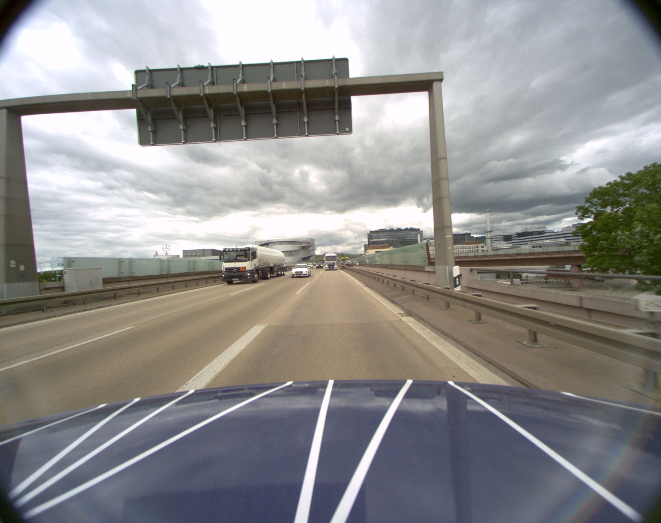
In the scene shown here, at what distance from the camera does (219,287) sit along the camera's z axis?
17169 mm

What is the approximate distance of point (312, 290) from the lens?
542 inches

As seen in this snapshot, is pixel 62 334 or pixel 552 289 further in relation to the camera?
pixel 552 289

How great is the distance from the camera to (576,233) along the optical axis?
27515 mm

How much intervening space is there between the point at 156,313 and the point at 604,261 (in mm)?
35535

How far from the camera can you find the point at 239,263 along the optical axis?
17.9 metres

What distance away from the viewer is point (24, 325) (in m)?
6.99

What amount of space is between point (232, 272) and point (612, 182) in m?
41.5

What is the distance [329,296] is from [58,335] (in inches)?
332

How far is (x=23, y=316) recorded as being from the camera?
812cm

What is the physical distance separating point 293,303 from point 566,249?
273ft

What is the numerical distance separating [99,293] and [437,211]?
13.9 metres

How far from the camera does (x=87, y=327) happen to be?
6.79 m

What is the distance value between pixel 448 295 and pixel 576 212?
34.0 m

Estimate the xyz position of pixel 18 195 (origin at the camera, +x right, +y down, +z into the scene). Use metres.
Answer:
(-11.18, -2.45, 8.29)

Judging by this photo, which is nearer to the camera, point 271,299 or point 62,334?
point 62,334

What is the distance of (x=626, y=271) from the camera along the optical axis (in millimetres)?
24292

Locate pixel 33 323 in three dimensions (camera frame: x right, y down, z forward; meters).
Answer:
(-9.26, 1.84, 7.19)

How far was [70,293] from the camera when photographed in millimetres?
9539

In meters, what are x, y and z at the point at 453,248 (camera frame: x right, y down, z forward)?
(3.99, -0.52, 7.64)

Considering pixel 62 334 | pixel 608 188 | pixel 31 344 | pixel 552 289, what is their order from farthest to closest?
pixel 552 289 → pixel 608 188 → pixel 62 334 → pixel 31 344

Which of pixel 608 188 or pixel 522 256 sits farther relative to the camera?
pixel 522 256

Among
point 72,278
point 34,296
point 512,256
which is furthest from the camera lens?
point 512,256
